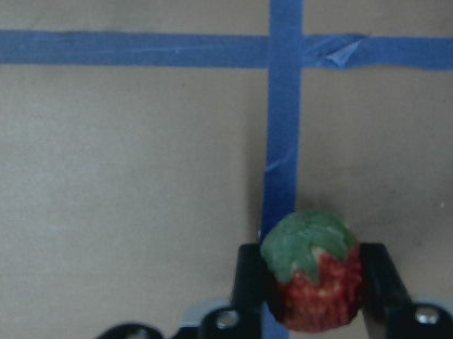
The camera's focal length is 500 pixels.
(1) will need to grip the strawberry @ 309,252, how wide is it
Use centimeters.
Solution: 2.4 cm
